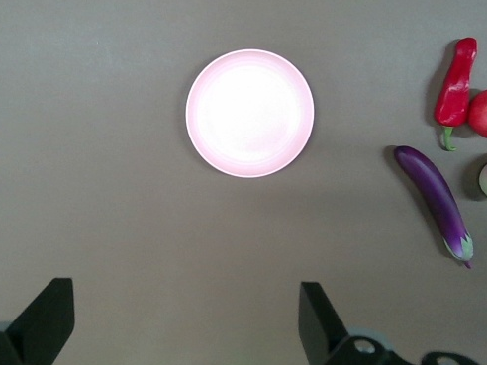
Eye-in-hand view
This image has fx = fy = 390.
Taking depth into account, the chili at [450, 110] and the pink plate at [250, 100] are 12.0 in apart.
The width across the pink plate works out to 7.7 in.
